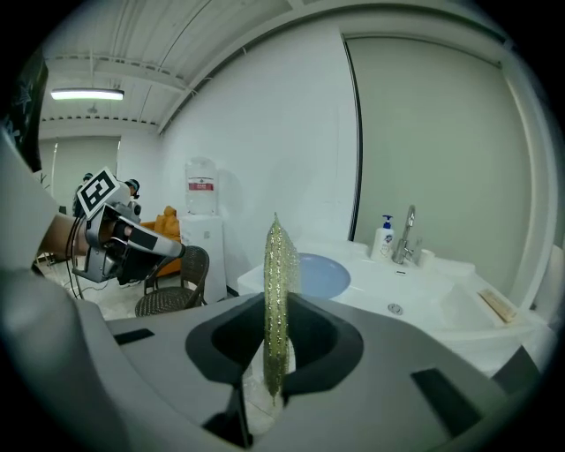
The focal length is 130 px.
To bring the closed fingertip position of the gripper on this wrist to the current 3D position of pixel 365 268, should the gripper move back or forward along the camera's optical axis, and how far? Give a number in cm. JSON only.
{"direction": "forward", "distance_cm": 38.4}

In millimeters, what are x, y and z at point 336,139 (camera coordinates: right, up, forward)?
(300, 465, 593)

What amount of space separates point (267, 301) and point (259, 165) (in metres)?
0.932

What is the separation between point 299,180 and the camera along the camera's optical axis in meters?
0.738

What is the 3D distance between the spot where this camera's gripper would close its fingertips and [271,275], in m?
0.019

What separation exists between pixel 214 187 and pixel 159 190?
2.693m

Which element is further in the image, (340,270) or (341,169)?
(341,169)

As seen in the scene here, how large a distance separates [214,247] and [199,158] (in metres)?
0.774

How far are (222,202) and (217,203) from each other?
71 mm

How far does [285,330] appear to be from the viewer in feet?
0.284

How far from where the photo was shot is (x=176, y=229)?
1514mm

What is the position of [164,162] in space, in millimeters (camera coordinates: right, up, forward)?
(-2430, 1363, 2122)

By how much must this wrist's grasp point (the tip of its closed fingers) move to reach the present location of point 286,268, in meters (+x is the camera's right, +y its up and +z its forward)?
(0.012, 0.020, -0.004)

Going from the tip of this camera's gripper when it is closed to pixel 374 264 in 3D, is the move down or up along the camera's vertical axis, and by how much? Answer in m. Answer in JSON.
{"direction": "down", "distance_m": 0.109}

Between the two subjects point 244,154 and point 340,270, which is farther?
point 244,154

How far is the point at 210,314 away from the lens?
0.214 ft

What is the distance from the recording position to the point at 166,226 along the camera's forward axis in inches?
67.43

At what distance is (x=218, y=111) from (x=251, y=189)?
1046 millimetres

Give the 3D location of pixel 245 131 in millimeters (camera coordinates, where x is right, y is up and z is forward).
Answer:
(-267, 760, 899)

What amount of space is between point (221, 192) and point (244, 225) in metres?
0.412

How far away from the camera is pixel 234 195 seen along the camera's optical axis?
104.2cm

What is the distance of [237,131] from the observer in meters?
0.949

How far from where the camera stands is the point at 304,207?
2.452 feet

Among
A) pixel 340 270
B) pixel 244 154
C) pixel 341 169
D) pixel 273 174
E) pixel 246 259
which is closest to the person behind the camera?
pixel 340 270

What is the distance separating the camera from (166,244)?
15.1cm

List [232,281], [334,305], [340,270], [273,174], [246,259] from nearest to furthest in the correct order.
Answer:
[334,305], [340,270], [273,174], [246,259], [232,281]

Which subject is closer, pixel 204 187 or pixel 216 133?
pixel 204 187
